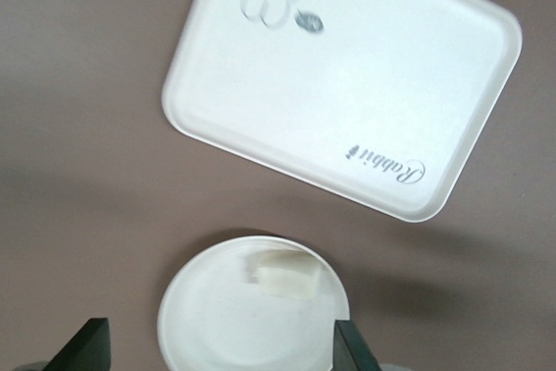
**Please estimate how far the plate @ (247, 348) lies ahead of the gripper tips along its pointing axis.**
Roughly 244 millimeters.

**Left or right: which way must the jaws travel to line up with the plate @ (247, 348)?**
Right!

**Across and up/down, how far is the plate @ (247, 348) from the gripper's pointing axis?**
Right 12 millimeters, down 126 millimeters.

